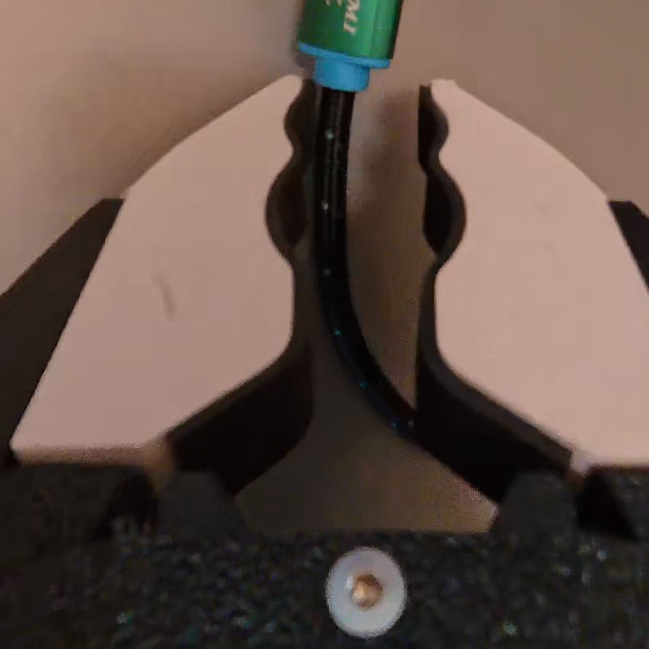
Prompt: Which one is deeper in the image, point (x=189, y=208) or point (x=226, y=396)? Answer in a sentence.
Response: My answer is point (x=189, y=208).

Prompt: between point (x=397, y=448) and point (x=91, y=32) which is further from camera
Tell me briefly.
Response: Point (x=397, y=448).

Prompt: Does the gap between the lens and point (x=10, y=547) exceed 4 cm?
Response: yes

